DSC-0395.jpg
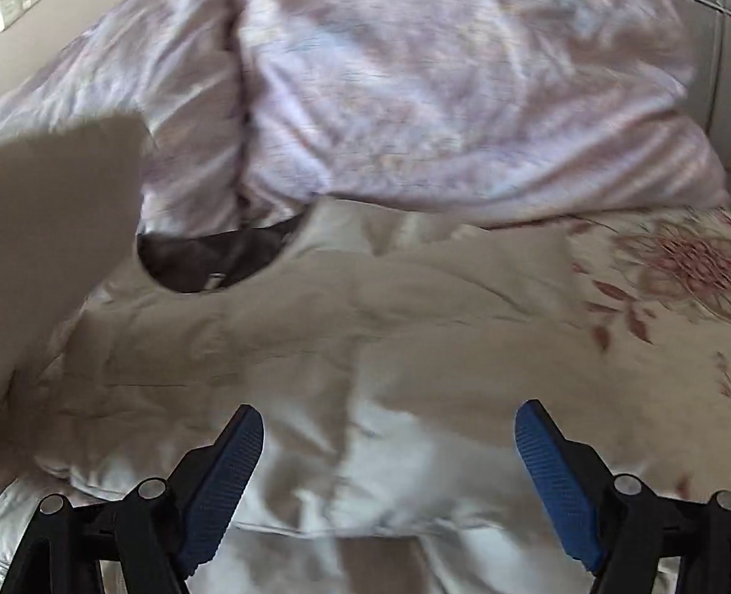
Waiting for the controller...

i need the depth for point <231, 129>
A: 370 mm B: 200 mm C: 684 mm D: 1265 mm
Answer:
A
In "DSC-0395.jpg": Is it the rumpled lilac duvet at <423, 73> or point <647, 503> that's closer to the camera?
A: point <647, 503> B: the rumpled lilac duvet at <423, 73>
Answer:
A
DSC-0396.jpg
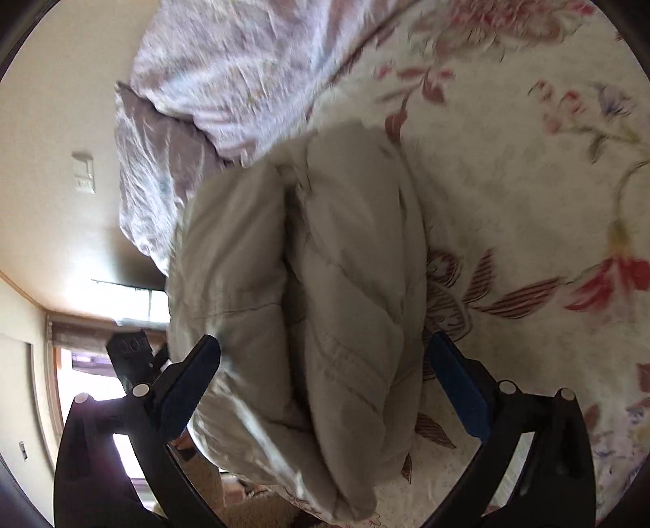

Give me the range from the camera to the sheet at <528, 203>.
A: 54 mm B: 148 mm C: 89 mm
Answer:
C
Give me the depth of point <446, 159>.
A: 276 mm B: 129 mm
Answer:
B
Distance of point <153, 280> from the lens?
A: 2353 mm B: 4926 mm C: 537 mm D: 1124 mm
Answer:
D
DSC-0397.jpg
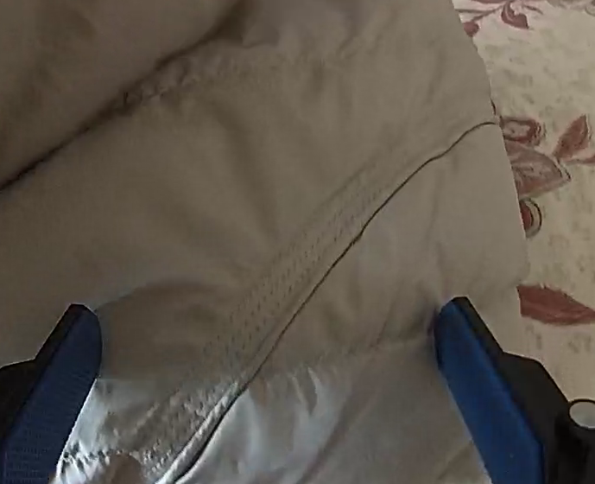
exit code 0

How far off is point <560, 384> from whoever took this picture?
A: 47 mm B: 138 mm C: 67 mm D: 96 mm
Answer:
B
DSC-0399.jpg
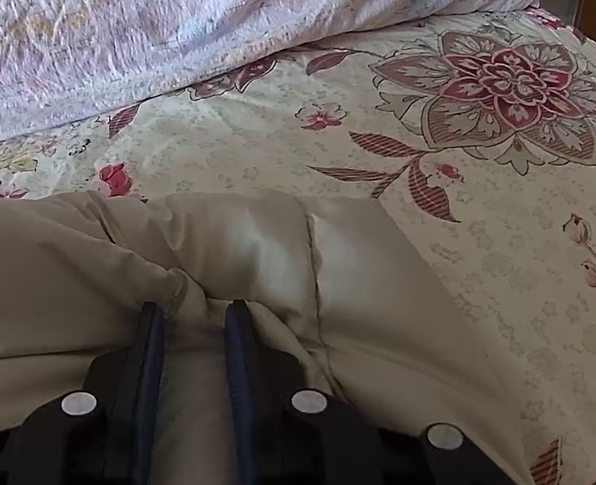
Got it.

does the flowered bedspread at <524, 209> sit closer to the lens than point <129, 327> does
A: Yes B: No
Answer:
B
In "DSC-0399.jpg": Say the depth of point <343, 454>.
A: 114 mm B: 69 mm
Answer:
B
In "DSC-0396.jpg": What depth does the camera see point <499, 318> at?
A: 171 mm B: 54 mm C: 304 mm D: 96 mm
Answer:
D
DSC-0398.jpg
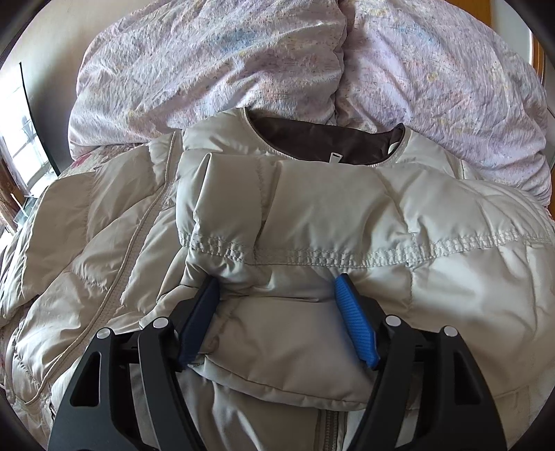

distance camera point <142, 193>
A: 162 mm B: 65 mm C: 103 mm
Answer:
A
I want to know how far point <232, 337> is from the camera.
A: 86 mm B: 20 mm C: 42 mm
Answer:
A
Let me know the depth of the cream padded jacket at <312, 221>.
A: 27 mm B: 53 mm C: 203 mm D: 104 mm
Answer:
D
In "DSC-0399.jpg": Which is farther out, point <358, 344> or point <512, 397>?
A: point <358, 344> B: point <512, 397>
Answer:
B
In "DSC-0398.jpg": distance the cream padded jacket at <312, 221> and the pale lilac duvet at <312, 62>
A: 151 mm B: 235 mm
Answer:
B
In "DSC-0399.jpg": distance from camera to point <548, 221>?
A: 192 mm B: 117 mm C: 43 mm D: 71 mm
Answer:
A
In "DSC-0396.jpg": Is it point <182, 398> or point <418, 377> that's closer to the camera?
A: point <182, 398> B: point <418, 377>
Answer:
A
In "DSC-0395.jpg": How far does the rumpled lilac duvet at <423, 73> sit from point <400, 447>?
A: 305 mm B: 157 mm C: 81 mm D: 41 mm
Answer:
A
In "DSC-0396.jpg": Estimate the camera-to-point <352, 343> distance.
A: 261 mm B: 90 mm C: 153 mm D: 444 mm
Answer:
B
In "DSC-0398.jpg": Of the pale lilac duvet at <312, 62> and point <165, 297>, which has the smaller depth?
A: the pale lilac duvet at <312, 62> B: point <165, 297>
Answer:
B
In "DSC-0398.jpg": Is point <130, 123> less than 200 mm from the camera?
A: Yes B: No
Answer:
B
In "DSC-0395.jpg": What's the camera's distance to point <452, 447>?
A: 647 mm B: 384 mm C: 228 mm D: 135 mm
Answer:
D
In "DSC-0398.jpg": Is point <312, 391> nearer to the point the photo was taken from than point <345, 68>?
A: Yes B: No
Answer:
A
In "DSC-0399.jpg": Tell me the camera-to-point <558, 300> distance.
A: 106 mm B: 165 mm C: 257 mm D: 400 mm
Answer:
B
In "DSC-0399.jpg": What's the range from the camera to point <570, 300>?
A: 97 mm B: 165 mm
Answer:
B
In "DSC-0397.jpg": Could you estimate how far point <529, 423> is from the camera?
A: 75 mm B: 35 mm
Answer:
A
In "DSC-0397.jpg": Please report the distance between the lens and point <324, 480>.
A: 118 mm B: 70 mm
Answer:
A
